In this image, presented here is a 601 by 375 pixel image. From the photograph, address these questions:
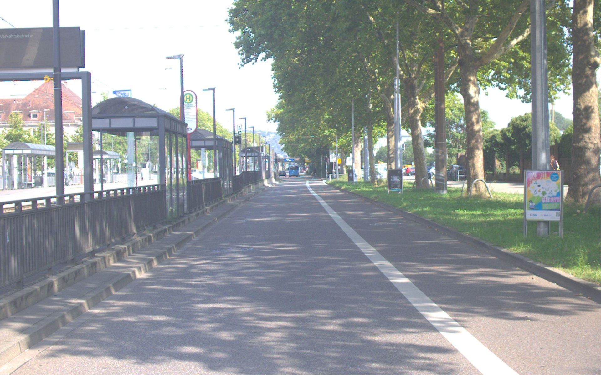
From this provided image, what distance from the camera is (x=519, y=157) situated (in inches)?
2967

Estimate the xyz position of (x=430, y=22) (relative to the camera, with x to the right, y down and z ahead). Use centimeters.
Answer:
(542, -659, 4399)

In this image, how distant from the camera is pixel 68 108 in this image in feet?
47.6

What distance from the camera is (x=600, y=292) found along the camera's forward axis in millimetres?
11652

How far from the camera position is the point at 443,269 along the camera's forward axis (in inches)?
592

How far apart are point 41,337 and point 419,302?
4198 mm

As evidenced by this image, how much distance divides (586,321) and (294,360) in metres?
3.29

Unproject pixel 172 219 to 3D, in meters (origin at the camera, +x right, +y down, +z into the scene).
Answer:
(-2.88, 0.80, 24.42)

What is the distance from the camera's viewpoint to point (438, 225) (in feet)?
80.4

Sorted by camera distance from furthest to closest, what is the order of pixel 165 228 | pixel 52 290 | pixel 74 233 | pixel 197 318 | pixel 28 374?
pixel 165 228 > pixel 74 233 > pixel 52 290 > pixel 197 318 > pixel 28 374

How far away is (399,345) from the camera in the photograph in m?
9.00

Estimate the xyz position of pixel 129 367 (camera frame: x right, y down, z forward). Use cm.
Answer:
(-130, 140, 823)

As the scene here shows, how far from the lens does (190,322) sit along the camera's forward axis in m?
10.7

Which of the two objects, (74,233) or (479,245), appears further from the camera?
(479,245)

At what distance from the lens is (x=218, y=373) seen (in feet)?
26.2

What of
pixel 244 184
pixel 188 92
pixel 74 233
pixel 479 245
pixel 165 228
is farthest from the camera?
pixel 244 184

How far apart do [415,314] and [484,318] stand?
30.2 inches

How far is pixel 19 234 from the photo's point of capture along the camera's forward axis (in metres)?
11.2

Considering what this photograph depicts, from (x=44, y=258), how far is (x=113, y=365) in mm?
4271

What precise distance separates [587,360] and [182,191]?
62.2 ft

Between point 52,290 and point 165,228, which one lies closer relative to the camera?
point 52,290

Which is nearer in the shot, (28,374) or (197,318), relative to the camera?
(28,374)

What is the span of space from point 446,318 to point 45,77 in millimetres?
8384
